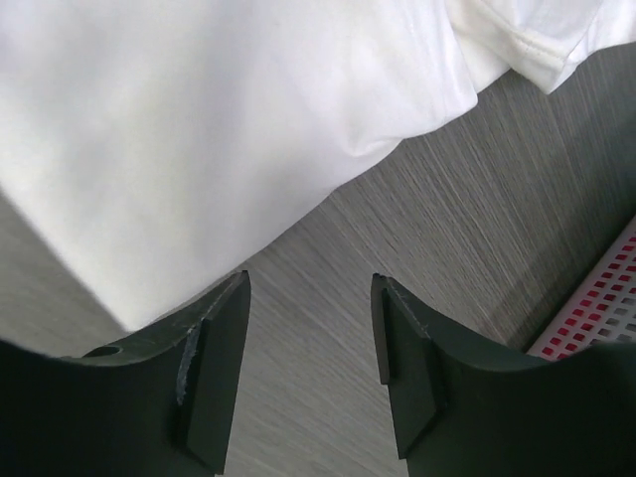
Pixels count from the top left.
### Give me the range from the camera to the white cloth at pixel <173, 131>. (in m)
0.150

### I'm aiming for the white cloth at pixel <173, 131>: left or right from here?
left

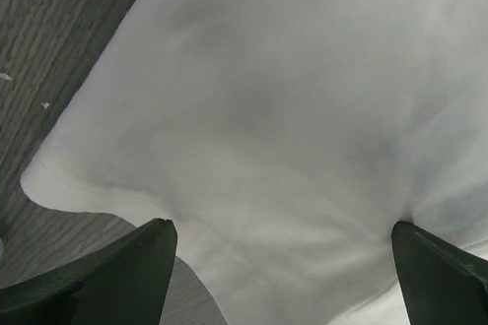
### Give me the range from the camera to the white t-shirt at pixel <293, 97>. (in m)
0.118

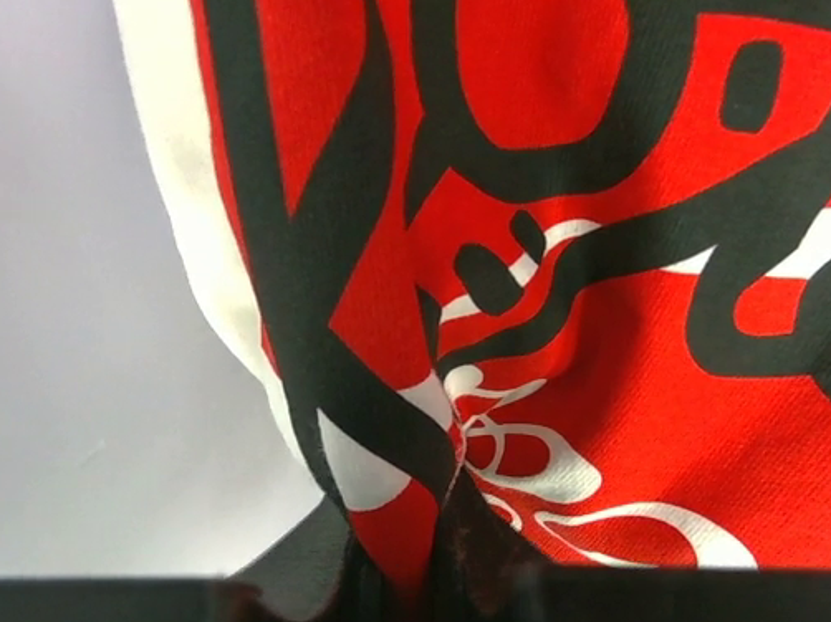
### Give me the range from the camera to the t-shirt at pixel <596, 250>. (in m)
0.098

